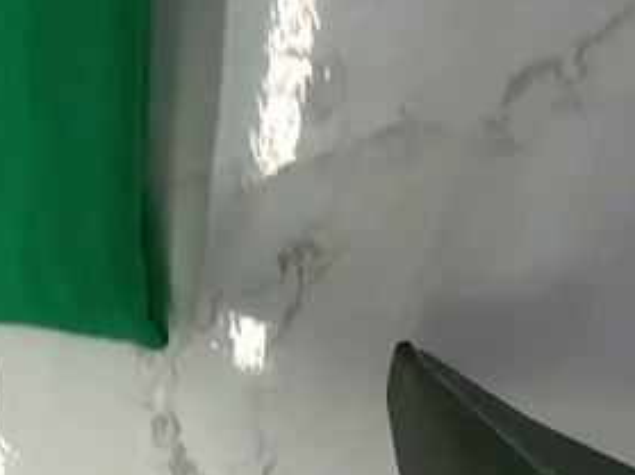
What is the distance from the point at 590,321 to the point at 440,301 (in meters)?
0.023

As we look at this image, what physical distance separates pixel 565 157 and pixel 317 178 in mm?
39

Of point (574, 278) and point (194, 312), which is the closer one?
point (574, 278)

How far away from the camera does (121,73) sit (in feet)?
0.478

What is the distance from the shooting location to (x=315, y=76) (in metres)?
0.146

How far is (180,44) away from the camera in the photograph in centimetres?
15.2

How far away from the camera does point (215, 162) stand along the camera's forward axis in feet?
0.510

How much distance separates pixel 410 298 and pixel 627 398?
1.42 inches

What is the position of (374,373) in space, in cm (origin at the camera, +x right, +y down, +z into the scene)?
(1.0, 2.4, 15.7)

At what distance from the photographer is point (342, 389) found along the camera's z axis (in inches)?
6.30

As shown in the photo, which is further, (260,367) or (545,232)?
(260,367)

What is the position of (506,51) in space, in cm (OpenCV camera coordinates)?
(2.7, -2.7, 13.6)

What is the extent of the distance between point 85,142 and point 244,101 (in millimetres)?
28

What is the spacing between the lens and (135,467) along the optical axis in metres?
0.181

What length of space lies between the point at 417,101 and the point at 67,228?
65mm

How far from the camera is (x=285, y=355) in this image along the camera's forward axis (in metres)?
0.162

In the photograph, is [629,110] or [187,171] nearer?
[629,110]

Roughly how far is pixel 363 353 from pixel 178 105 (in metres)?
0.054

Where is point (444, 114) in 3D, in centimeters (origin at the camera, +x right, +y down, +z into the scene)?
(1.9, -1.9, 14.1)

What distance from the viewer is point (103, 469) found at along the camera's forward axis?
0.184 m

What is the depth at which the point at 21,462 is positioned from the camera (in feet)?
0.628
